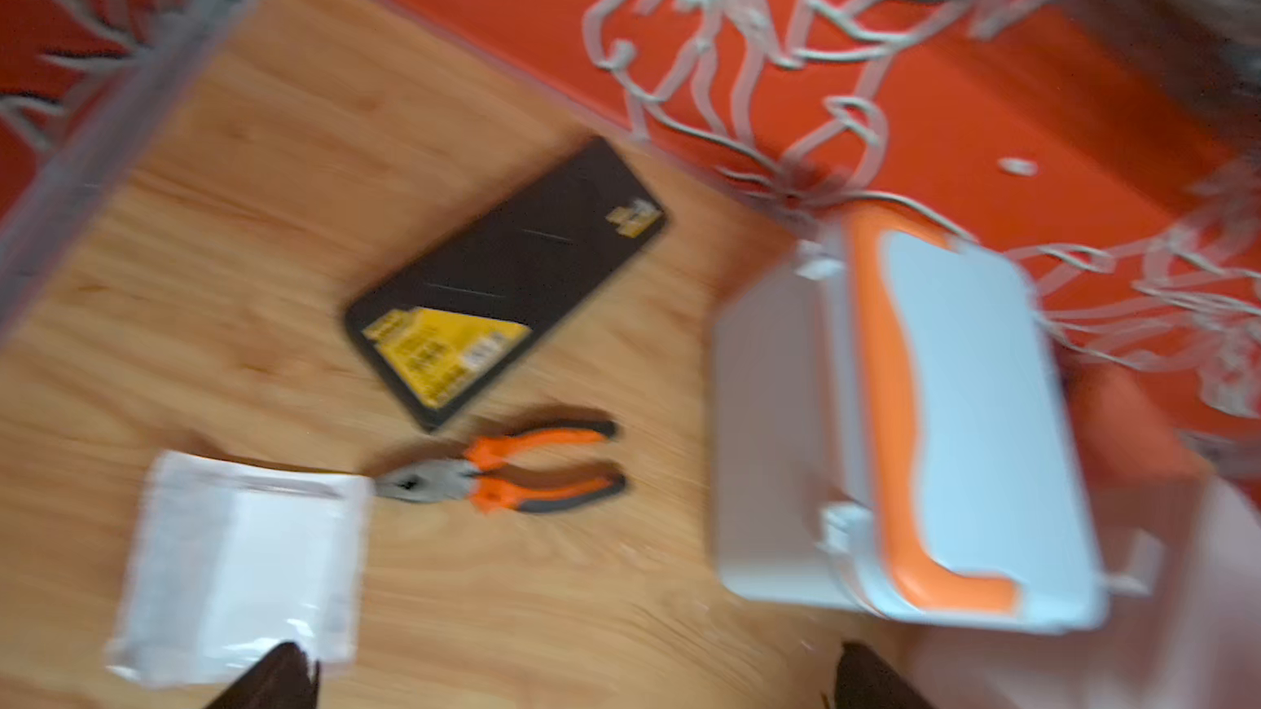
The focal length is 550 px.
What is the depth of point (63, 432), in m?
0.276
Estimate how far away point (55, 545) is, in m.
0.262
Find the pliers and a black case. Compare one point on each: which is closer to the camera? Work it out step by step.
Pliers: pixel (450, 479), depth ≈ 32.3 cm
Black case: pixel (531, 258), depth ≈ 38.2 cm
Compare the depths: 32.3 < 38.2
Closer: pliers
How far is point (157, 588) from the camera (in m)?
0.256
